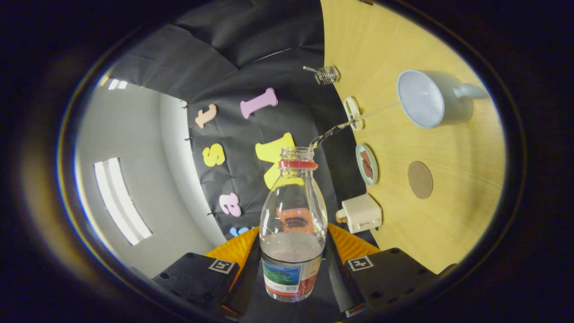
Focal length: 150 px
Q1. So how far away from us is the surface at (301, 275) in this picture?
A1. The camera is 88mm from the surface at (301, 275).

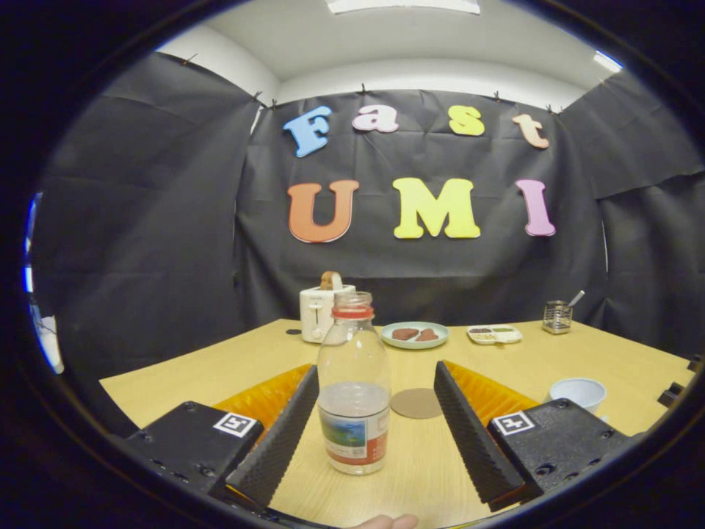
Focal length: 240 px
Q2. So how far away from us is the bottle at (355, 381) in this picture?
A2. The camera is 151mm from the bottle at (355, 381).

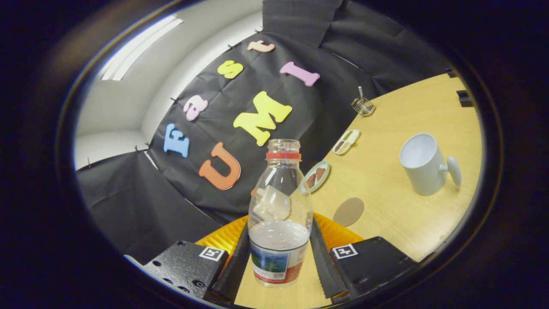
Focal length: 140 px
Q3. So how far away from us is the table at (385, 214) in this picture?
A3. The camera is 185mm from the table at (385, 214).

